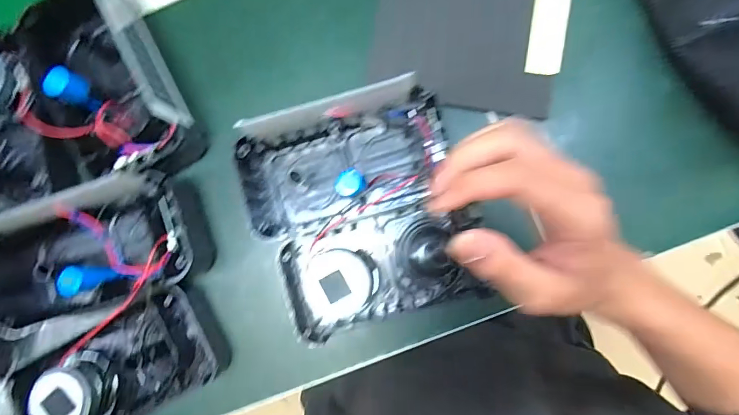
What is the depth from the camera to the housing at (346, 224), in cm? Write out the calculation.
Opposite edges: (327, 97), (393, 314)
True size across the line of sight ≈ 20.0 cm
Size in the image = √((393 − 327)² + (314 − 97)²) = 227 px
Focal length ≈ 420 px
Depth = focal length × true size ÷ size in the image = 420 × 20.0 ÷ 227 = 37.0 cm
